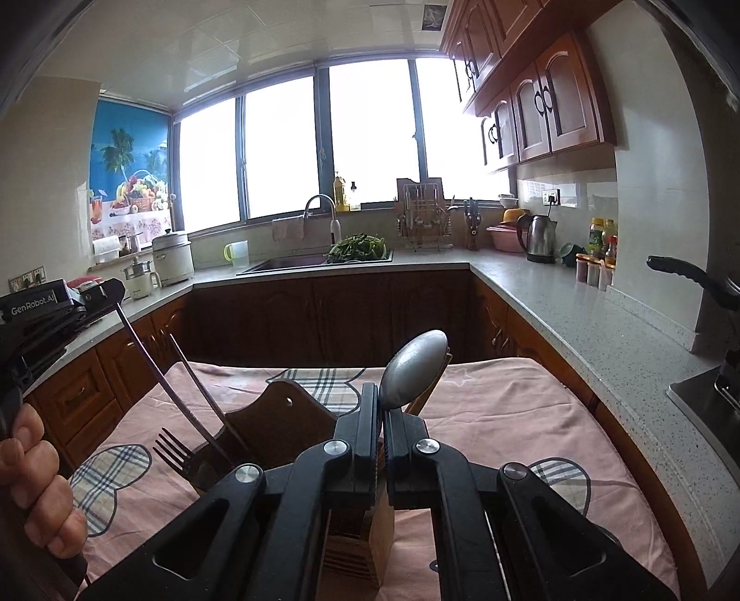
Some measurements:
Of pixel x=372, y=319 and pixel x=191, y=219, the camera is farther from pixel x=191, y=219.
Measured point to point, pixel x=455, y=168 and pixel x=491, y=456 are 1.90 m apart.
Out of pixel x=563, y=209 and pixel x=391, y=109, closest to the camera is pixel x=563, y=209.
